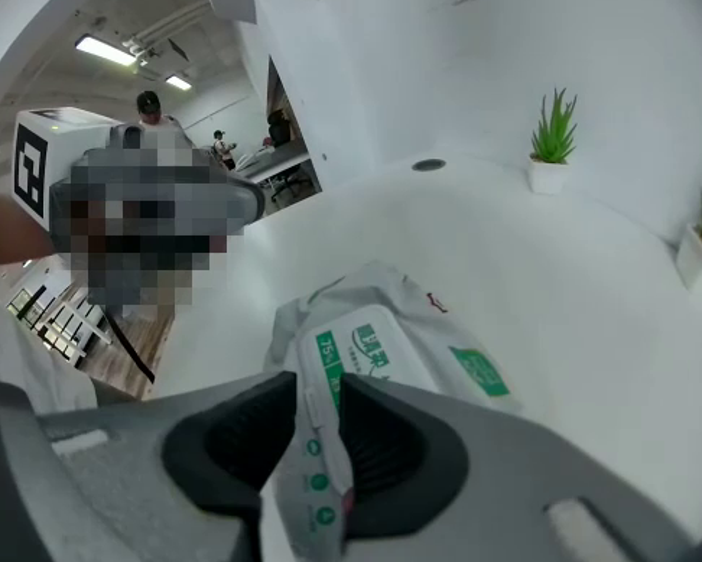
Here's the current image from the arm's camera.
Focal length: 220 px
Guess how far the spot at pixel (500, 269) is from the lens.
A: 28.7 centimeters
B: 19.2 centimeters
B

checking depth order, the spot at pixel (465, 191) or the spot at pixel (452, 283) nearer the camera?
A: the spot at pixel (452, 283)
B: the spot at pixel (465, 191)
A

If you measured straight from the spot at pixel (452, 283) to the spot at pixel (282, 259) with a ruler, what would you get?
A: 45.8 centimeters
B: 11.1 centimeters
C: 93.3 centimeters
D: 22.5 centimeters
D

Looking at this photo, what's the depth of the spot at pixel (516, 279)?
A: 9.2 centimeters
B: 17.9 centimeters
C: 2.4 centimeters
D: 4.7 centimeters
B

